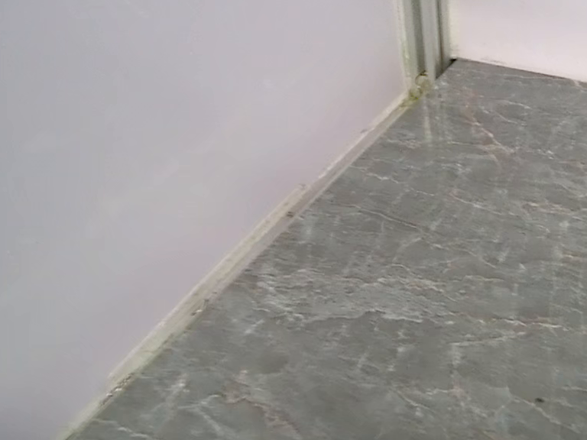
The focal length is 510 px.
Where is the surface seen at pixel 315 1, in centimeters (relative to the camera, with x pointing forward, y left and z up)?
(38.2, -2.0, 14.1)

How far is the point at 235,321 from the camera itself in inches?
11.44

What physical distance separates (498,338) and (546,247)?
0.067m

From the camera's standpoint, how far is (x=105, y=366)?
30.2cm

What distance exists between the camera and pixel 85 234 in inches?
11.51

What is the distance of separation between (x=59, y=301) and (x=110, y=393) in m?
0.047

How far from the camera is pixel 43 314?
11.03 inches

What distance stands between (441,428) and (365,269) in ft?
0.340

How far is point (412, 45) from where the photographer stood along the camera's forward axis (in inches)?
18.56

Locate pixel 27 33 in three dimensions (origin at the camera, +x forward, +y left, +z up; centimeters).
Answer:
(26.7, 10.3, 7.1)

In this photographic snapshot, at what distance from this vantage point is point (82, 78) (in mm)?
285

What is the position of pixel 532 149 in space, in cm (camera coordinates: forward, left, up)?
(33.1, -16.4, 4.7)

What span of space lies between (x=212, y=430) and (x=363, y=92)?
0.917 feet

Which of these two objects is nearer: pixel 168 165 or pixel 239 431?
pixel 239 431

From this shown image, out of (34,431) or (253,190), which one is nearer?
(34,431)

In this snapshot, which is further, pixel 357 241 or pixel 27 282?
pixel 357 241

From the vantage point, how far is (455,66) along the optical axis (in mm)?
446

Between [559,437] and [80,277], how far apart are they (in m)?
0.235

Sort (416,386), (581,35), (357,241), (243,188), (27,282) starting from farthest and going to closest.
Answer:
(581,35) > (243,188) > (357,241) > (27,282) > (416,386)

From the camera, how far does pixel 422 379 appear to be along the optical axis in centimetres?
22.9

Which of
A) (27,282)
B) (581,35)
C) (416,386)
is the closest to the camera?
(416,386)

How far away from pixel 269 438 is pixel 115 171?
150 mm

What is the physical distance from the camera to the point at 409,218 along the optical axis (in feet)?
1.030
